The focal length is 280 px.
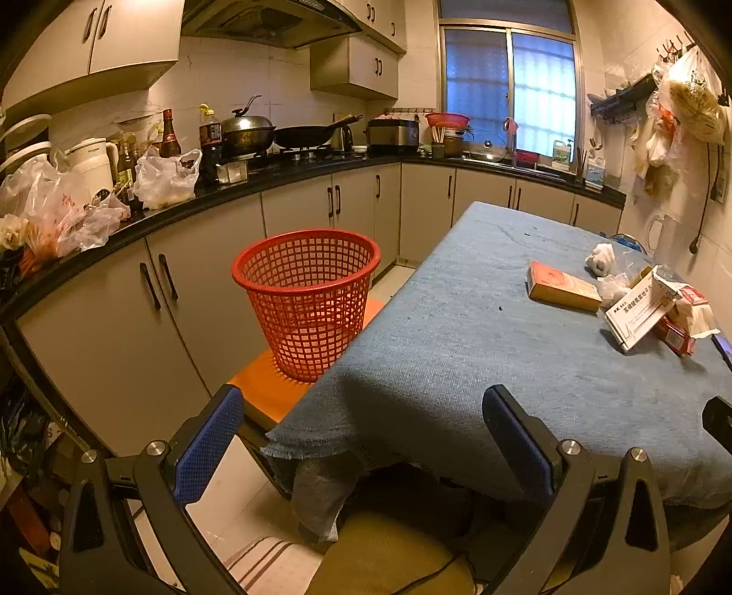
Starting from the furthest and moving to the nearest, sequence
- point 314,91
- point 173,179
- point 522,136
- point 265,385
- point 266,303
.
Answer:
point 522,136 → point 314,91 → point 173,179 → point 265,385 → point 266,303

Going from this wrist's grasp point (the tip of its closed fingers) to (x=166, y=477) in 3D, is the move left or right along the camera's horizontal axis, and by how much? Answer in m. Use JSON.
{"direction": "left", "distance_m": 0.055}

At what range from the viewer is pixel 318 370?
0.40 m

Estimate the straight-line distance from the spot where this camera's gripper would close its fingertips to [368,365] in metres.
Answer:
0.07

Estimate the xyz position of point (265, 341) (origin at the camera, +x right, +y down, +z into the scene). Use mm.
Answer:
(-370, 136, 996)

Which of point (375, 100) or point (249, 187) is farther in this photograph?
point (375, 100)

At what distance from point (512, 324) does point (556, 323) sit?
59 mm

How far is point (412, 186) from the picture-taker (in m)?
1.67

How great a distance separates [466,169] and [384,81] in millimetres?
969

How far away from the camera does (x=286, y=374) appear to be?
426 millimetres

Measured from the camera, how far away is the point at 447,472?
0.624 ft

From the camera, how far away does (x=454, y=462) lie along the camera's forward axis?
0.588 feet

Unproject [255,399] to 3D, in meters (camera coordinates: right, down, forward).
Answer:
(-0.165, 0.143, 0.386)

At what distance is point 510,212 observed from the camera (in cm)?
64.7

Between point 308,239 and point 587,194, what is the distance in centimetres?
160.4

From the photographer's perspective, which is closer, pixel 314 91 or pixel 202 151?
pixel 202 151

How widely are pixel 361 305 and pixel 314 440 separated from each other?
0.20 meters

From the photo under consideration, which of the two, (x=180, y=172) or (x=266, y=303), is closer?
(x=266, y=303)

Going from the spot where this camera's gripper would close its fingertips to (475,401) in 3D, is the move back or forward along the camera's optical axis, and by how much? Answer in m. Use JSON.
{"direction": "forward", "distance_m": 0.042}

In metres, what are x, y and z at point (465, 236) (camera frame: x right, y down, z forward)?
(0.175, -0.118, 0.455)

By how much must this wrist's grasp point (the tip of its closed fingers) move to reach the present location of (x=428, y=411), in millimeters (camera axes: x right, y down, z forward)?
(44, 38, 48)

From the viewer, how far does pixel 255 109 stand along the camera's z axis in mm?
1140

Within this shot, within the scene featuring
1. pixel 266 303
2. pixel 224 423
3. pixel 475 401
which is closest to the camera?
pixel 224 423

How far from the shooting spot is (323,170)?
1006 millimetres

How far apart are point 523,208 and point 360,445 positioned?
164.1 cm

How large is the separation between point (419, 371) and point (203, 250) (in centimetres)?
69.9

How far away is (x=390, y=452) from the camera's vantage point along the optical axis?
221 mm
